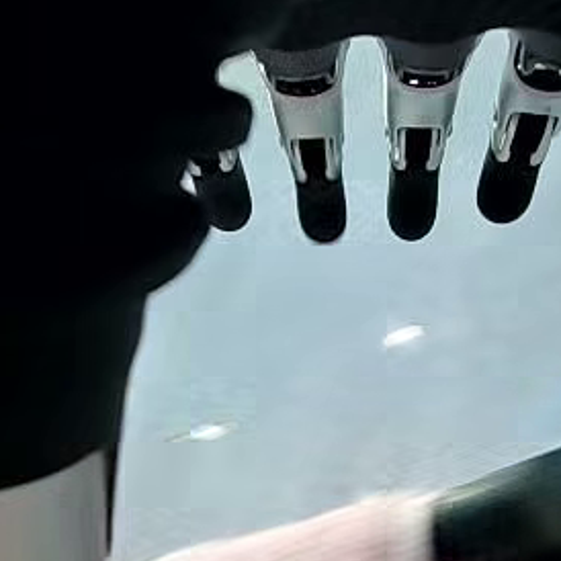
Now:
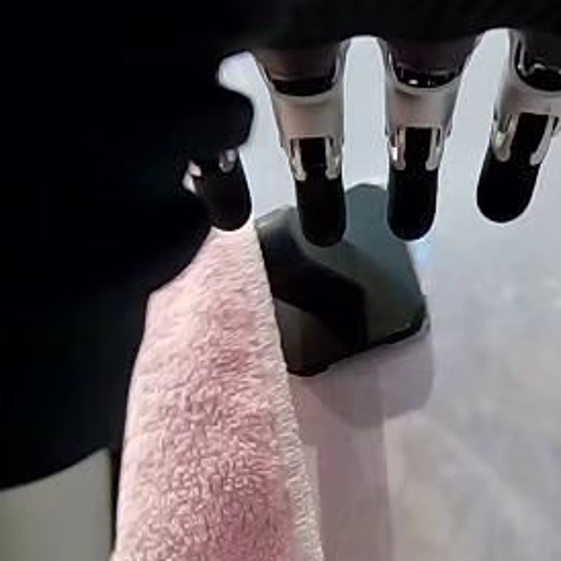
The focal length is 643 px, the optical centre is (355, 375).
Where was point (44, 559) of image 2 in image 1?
on the gripper
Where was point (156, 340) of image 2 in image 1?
out of view
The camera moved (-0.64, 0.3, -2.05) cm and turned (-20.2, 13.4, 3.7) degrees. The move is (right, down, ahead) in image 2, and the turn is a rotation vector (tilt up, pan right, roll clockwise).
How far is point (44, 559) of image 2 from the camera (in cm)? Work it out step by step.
In image 1: it moves with the camera, so can't triangulate
Depth by eye ≈ 6.8 cm
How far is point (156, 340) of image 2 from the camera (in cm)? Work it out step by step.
In image 1: out of view, so can't triangulate
Depth by eye ≈ 20.8 cm
